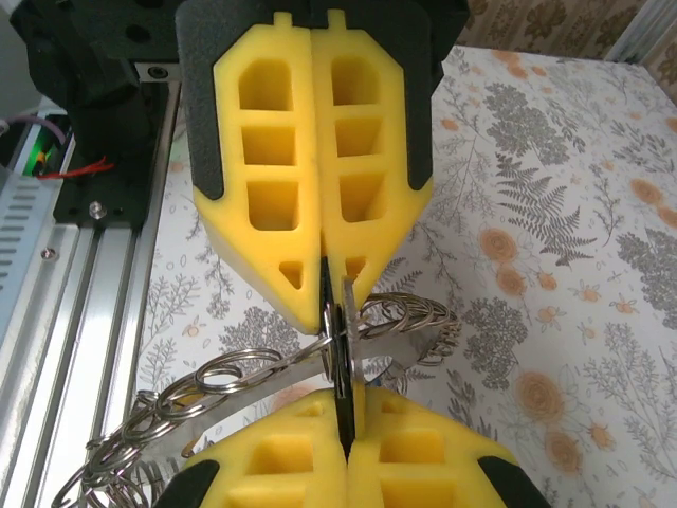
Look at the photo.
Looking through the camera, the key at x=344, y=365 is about 7.9 cm away.
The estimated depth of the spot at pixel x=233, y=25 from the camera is 8.0 cm.
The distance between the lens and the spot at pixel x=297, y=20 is 8.3 cm.
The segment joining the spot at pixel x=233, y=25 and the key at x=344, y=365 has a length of 6.9 cm.
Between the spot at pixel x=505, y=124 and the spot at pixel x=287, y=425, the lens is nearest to the spot at pixel x=287, y=425.
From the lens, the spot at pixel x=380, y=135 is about 8.9 cm away.
